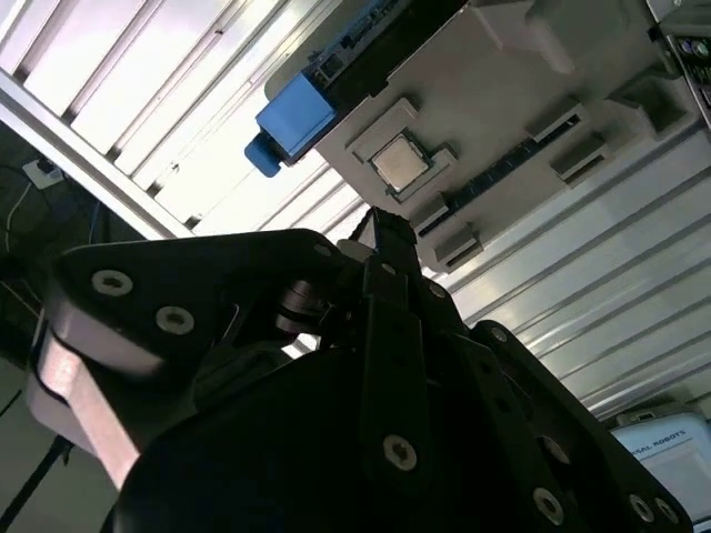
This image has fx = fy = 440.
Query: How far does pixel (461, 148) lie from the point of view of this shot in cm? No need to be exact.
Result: 33 centimetres
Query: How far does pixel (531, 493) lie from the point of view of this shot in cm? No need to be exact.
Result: 7 centimetres
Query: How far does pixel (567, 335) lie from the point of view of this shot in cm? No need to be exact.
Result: 42 centimetres
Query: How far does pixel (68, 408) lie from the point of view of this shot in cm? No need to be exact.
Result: 8 centimetres
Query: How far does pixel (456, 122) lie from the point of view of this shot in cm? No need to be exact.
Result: 32 centimetres
